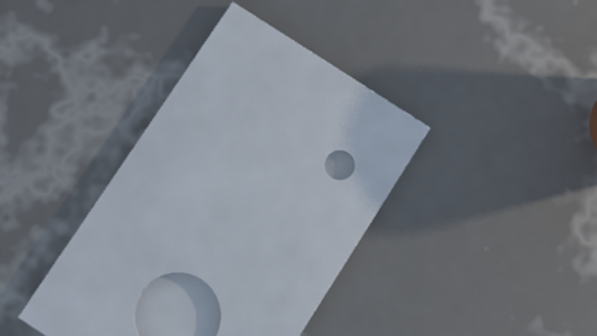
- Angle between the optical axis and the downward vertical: 7 deg
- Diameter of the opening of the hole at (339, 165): 1.7 cm
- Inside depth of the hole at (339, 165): 0.6 cm
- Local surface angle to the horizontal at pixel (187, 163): 0 deg
